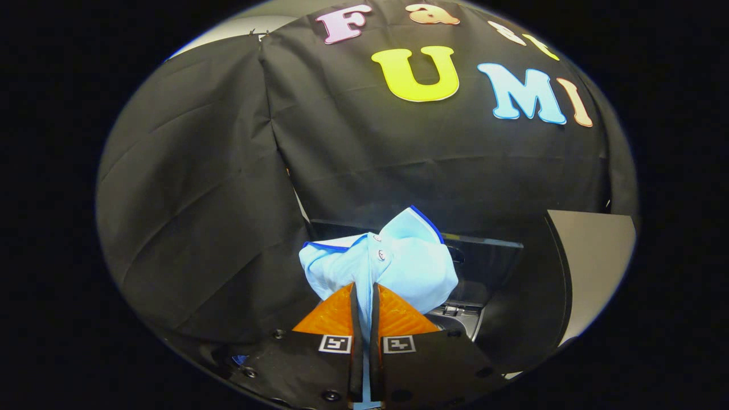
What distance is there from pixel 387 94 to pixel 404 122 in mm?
146

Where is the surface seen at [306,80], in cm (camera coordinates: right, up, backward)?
(-24.4, 58.3, -50.8)

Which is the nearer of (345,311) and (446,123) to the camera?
(345,311)

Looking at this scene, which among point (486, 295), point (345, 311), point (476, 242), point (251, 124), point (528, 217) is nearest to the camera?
point (345, 311)

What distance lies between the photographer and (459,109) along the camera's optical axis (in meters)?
0.536

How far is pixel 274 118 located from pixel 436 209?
779mm

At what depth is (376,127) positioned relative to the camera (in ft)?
2.066

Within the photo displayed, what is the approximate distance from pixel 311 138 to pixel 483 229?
82.7 centimetres

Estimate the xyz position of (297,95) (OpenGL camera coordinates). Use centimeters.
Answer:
(-27.5, 51.4, -53.7)

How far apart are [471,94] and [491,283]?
2.354 feet

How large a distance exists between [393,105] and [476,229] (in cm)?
67.1

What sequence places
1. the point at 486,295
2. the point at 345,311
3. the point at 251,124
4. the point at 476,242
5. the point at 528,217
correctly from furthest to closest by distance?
the point at 528,217 > the point at 251,124 > the point at 486,295 > the point at 476,242 > the point at 345,311

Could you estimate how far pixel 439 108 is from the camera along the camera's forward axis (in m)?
0.558

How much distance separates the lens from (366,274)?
13.8cm

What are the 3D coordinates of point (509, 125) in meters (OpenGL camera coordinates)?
(0.540, 0.386, -0.487)

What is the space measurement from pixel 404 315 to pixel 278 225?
71.3cm

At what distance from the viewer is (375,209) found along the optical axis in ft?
2.519

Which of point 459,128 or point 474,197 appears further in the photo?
point 474,197

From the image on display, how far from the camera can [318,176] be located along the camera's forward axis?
708mm

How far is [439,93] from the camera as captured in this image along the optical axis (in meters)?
0.523

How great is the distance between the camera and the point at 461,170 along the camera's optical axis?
64.1 cm

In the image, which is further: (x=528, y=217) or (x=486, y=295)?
(x=528, y=217)

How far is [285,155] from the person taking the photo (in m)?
0.648
